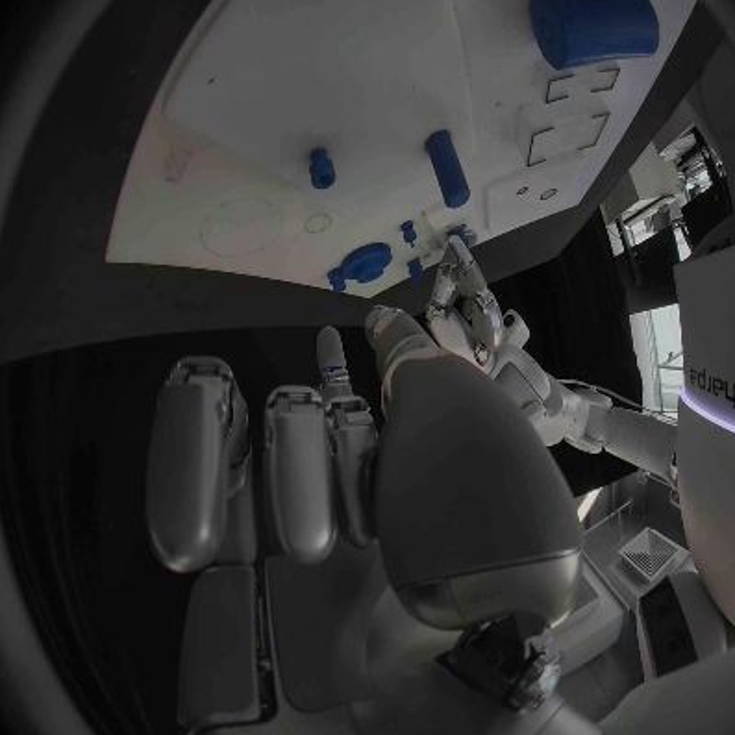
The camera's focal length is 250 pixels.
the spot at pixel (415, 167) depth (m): 0.146
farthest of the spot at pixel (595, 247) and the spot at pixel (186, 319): spot at pixel (595, 247)
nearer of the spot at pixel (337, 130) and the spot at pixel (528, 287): spot at pixel (337, 130)
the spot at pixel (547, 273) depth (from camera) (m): 1.251
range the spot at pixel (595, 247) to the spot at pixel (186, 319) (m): 1.843
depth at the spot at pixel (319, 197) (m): 0.148
